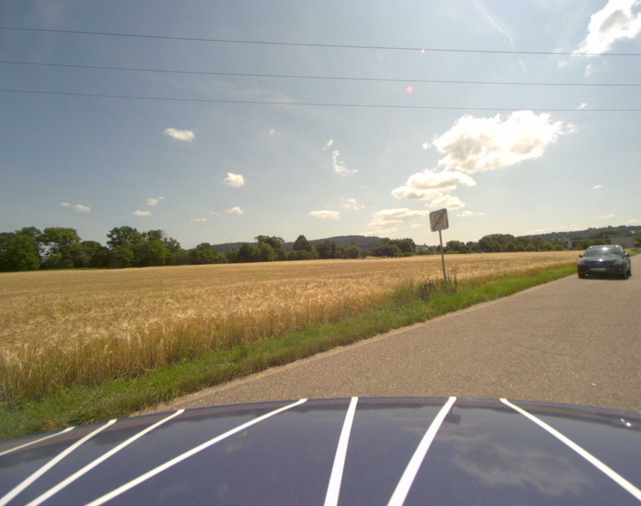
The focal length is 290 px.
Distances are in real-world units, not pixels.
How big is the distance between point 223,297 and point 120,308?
219 centimetres

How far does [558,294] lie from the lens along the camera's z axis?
9250mm

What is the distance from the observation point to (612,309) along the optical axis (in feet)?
21.8

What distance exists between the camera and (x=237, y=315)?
6.27 meters

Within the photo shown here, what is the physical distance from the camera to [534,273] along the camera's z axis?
14855 millimetres

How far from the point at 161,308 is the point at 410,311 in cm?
589

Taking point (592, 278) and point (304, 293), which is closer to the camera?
point (304, 293)

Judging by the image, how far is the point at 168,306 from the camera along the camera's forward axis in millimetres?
7493

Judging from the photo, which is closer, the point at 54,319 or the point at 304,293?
the point at 54,319

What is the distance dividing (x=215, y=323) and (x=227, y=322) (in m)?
0.45

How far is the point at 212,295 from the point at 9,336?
13.0ft

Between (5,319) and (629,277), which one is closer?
(5,319)

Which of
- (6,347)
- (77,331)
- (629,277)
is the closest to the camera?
(6,347)

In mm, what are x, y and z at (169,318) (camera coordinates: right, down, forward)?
(-3027, 1348, 6378)

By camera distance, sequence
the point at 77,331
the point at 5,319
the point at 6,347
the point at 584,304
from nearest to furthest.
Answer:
the point at 6,347 → the point at 77,331 → the point at 5,319 → the point at 584,304

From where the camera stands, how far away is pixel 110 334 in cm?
522

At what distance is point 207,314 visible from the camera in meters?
6.66

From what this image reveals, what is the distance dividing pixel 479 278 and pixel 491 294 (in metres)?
3.44

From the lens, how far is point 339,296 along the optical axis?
8449 mm

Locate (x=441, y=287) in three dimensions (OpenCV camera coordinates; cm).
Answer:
(373, 105, 842)

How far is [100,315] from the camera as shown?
684cm

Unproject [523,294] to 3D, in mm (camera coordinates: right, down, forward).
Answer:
(7336, 1483, 9593)

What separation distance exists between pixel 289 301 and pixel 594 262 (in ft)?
50.9
